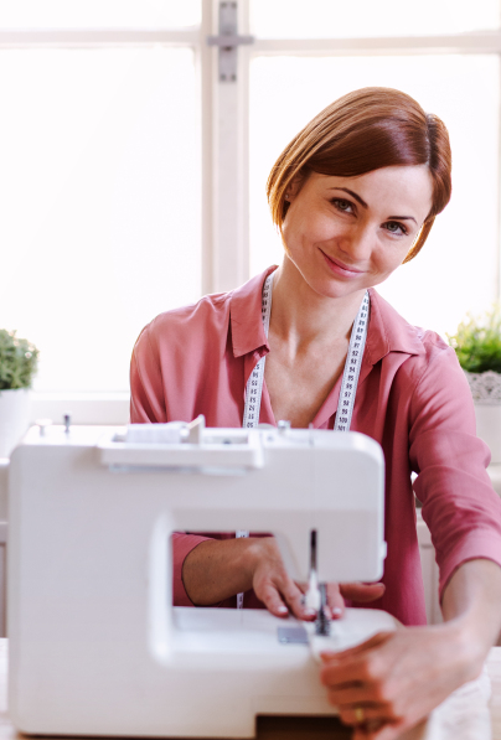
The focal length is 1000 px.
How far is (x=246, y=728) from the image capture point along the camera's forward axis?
1116 millimetres

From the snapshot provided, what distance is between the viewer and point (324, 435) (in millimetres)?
1161

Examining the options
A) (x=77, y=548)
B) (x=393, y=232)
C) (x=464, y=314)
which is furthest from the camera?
(x=464, y=314)

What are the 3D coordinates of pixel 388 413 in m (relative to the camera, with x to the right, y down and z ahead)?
(0.22, 0.07, 1.59)

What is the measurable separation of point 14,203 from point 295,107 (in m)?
0.77

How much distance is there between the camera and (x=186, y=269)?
102 inches

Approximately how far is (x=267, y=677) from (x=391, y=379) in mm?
593

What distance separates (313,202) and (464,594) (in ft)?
2.04

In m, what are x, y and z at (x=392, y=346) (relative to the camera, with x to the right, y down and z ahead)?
(0.22, -0.04, 1.58)

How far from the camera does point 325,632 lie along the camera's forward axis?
1179mm

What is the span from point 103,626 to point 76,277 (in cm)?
158

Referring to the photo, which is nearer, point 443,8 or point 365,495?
point 365,495

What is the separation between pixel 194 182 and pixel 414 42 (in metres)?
0.65

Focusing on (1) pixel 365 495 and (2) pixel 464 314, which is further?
(2) pixel 464 314

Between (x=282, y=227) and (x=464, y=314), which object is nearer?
(x=282, y=227)

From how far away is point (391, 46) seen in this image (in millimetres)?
2454

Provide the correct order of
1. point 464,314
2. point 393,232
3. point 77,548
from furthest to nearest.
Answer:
point 464,314, point 393,232, point 77,548

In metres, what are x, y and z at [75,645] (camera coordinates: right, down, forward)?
(-0.20, 0.31, 1.12)

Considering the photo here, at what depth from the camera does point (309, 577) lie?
1.16 meters

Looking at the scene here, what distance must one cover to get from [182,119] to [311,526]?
5.41 ft

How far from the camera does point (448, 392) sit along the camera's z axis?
5.12 feet

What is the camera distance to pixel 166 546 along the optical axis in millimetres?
1149

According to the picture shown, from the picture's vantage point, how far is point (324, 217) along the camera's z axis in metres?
1.49
